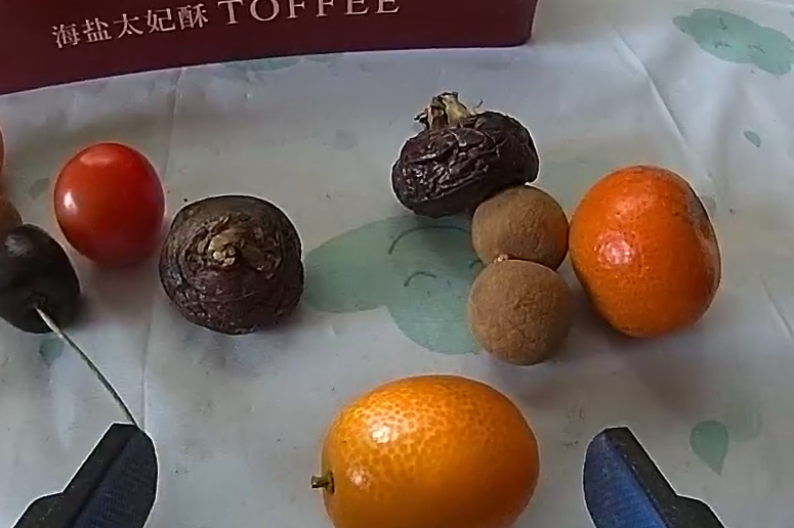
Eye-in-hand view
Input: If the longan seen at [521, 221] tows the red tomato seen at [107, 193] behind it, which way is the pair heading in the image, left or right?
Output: right
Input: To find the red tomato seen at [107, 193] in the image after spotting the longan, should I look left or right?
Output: left
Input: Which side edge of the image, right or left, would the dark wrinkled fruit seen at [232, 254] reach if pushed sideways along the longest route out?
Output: right
